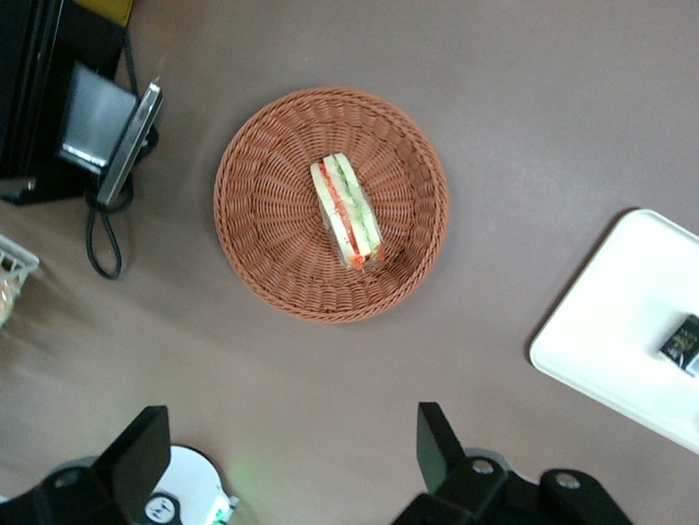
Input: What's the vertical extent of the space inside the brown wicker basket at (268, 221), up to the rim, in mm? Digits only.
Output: 44
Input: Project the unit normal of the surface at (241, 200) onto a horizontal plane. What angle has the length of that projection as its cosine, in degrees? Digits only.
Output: 35
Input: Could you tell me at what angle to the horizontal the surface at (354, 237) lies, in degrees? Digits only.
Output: 30
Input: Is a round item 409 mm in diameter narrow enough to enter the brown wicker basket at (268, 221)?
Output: no
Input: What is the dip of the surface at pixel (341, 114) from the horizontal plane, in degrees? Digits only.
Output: 54
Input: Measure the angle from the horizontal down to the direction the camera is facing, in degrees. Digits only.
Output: 75
